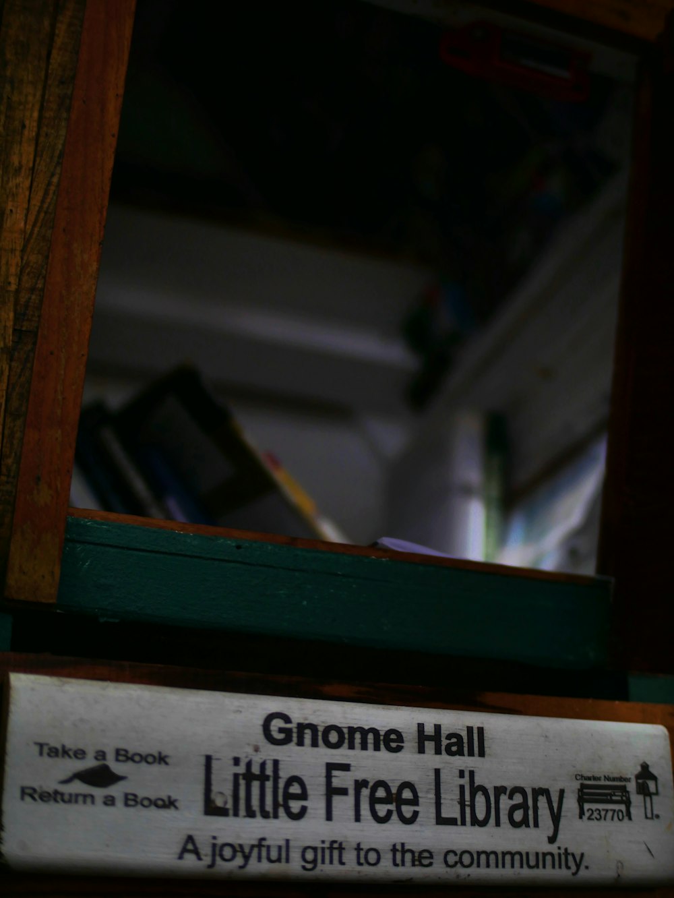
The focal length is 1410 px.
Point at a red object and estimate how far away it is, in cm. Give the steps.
Position in the image: (517, 61)
Edge pixels: (441, 40), (589, 81)
Size in the image = sqrt((589 - 441)^2 + (81 - 40)^2) = 154 px
Physical size ≈ 9.0 cm
Depth = focal length * physical size / size in the image = 1410 * 9.0 / 154 = 82.4 cm
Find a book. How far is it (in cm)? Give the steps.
Position in the image: (211, 462)
Edge pixels: (130, 402), (346, 540)
Size in the image = sqrt((346 - 130)^2 + (540 - 402)^2) = 256 px
Physical size ≈ 17.1 cm
Depth = focal length * physical size / size in the image = 1410 * 17.1 / 256 = 94.2 cm
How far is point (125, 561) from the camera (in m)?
0.686
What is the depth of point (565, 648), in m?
0.764
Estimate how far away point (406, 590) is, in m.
0.737
